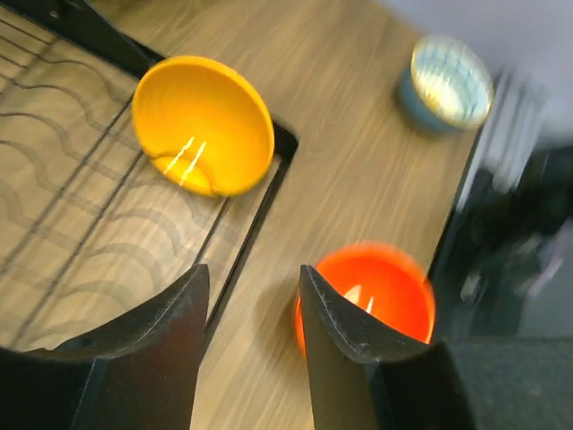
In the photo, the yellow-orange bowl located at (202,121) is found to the left of the gripper.
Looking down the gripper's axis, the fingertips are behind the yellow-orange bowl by 7.8 inches.
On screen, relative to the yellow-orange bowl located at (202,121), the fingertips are lower.
